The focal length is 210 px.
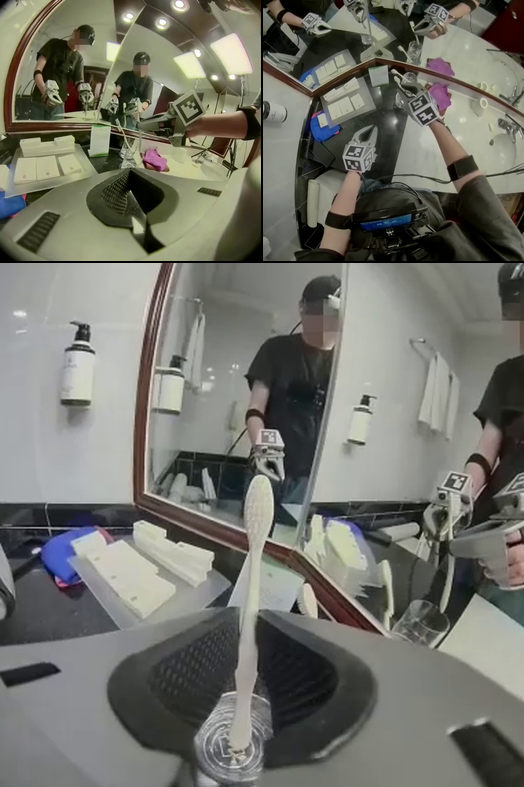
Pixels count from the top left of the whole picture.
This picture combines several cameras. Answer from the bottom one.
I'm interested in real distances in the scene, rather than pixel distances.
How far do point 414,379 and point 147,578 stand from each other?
47.46 inches

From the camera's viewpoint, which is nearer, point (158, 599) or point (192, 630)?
point (192, 630)

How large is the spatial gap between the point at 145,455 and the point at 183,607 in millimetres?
330

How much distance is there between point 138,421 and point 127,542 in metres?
0.267

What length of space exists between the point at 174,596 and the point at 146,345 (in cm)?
50.0

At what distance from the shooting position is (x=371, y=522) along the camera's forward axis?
37.93 inches

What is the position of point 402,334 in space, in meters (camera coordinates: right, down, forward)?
(0.596, -0.765, 0.558)

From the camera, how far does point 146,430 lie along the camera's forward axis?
380mm

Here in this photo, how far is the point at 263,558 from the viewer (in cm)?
29.2

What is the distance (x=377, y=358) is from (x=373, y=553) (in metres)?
0.697

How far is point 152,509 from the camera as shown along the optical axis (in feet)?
1.419

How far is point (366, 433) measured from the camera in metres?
0.606

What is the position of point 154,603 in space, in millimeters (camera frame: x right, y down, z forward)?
(-159, 121, 283)

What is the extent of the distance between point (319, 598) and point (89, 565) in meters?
0.389

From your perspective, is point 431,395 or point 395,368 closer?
point 395,368

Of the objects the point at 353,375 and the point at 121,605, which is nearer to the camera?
the point at 121,605

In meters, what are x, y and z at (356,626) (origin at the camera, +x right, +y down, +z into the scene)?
(0.111, 0.120, 0.223)

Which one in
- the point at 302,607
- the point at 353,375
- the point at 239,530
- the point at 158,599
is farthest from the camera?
the point at 353,375

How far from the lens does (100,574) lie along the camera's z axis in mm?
297

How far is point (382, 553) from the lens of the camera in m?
0.651

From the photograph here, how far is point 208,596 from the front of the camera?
13.36 inches

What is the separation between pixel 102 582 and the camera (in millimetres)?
284

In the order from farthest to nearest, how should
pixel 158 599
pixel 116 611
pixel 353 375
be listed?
pixel 353 375
pixel 158 599
pixel 116 611
